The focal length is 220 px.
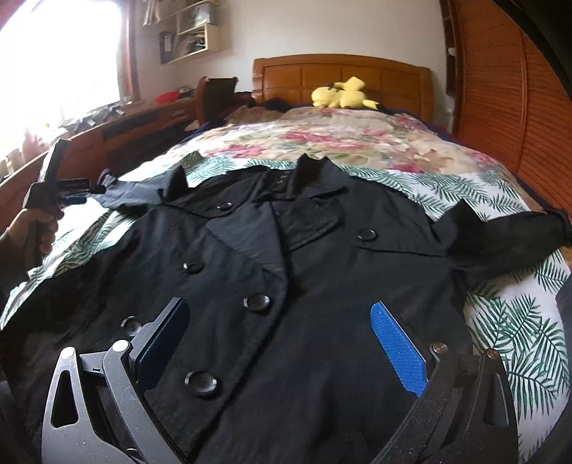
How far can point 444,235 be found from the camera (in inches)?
8.13

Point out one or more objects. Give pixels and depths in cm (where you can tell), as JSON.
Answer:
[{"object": "slatted wardrobe", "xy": [501, 107]}, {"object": "wooden counter", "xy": [136, 125], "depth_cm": 105.2}, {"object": "wooden headboard", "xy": [343, 71], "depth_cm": 125.1}, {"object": "floral quilt", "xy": [322, 139], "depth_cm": 77.0}, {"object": "black double-breasted coat", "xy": [286, 271], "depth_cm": 22.7}, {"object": "yellow plush toy", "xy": [340, 95], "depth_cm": 122.5}]

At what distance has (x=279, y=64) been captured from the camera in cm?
135.6

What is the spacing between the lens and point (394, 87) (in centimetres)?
118.6

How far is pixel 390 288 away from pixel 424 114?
172.0 centimetres

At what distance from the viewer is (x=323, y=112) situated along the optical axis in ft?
3.943

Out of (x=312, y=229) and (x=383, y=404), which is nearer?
(x=383, y=404)

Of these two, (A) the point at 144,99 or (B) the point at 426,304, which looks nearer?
(B) the point at 426,304

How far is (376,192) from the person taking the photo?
0.320 meters

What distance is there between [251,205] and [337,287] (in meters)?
0.194

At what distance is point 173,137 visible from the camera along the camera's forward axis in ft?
4.473

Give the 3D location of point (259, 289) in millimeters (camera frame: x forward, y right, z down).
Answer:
(211, -19, 51)

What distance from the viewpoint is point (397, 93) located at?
1201 millimetres

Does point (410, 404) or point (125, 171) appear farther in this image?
point (125, 171)

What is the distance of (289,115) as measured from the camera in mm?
1237

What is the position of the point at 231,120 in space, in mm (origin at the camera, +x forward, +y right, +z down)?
(1219, -304, -734)

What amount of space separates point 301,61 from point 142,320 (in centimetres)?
186.5

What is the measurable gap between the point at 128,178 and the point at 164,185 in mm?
334
